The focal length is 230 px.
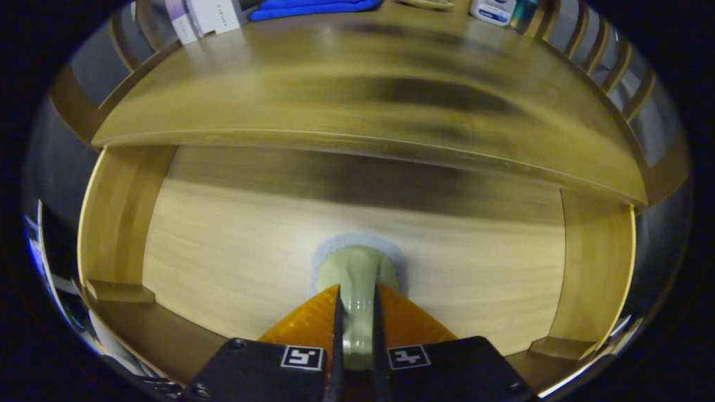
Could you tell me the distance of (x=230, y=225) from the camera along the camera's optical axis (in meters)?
0.191

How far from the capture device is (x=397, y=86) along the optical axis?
89 millimetres

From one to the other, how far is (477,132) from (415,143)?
30 millimetres

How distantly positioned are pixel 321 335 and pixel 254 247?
0.132m

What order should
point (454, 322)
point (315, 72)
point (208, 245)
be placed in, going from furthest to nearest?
point (208, 245) > point (454, 322) > point (315, 72)

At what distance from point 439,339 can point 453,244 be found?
12.7 centimetres

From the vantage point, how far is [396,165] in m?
0.213

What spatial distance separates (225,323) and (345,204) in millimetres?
180

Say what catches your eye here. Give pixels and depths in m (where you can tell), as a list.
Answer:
- pale green knob (355, 277): 0.130 m
- countertop (340, 89): 0.088 m
- drawer (243, 251): 0.182 m
- blue cloth (319, 3)
- jar (493, 4)

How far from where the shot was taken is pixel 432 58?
10.2cm

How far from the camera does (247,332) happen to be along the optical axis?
0.151 metres

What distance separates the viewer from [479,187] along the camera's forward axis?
203 mm

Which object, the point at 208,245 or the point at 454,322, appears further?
the point at 208,245

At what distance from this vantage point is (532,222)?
0.624 ft

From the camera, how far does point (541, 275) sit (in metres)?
0.170

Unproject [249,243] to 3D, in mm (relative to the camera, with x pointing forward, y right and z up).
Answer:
(185, -98, -45)

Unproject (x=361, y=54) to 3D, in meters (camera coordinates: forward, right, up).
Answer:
(0.102, 0.002, 0.096)

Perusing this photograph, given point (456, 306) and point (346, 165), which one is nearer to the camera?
point (456, 306)
